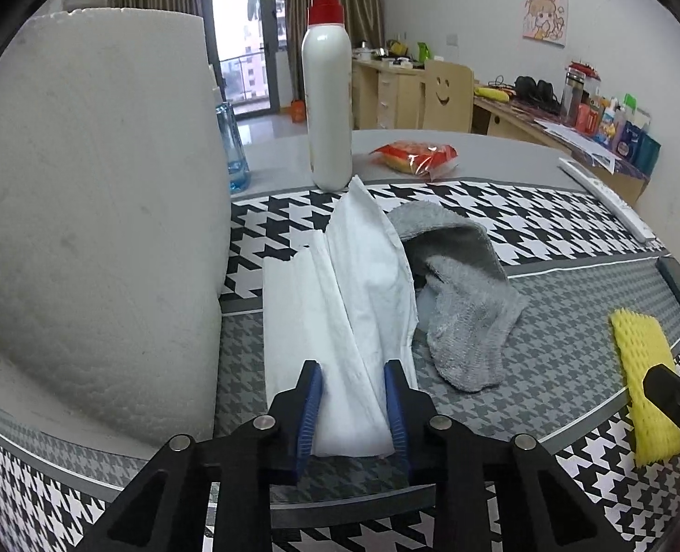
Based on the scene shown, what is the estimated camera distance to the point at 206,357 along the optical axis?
11.1 centimetres

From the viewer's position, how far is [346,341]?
0.114 metres

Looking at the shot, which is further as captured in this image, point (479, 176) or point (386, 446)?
point (479, 176)

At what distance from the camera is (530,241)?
0.188 metres

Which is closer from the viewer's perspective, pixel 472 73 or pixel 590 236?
pixel 590 236

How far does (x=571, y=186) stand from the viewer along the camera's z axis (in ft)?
0.901

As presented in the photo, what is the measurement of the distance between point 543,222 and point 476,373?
184mm

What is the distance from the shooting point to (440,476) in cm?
5.7

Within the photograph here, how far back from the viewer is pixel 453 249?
137 millimetres

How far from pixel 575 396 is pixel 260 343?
17.4 cm

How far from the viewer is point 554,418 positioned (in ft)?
0.321

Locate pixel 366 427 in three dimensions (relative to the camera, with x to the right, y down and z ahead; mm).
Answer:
(10, 56, 95)

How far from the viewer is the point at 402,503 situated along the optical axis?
83 mm

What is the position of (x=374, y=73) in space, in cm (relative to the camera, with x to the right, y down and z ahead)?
(25.2, -162.9, 184.6)

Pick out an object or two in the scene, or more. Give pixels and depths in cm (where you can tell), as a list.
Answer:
- white foam block [94,214]
- gray sock [465,306]: 12.0 cm
- bench [556,297]: 15.0 cm
- pump bottle [326,98]: 17.6 cm
- folded white tissue [344,306]: 12.3 cm

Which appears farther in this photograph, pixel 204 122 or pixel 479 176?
pixel 479 176

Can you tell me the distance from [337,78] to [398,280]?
15.4 centimetres

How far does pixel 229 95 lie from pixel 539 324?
12.997 ft
